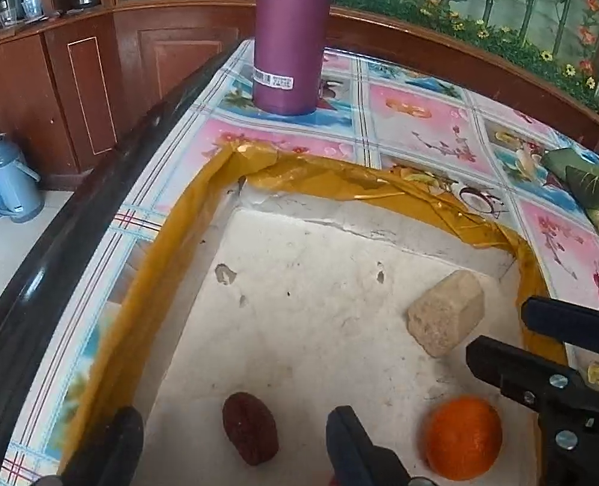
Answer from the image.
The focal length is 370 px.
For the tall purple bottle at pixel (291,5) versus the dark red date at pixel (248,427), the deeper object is the tall purple bottle.
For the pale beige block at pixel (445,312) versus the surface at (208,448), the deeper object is the pale beige block at pixel (445,312).
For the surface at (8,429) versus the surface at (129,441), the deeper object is the surface at (8,429).
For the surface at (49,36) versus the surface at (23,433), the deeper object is the surface at (49,36).
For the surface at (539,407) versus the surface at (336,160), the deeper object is the surface at (336,160).
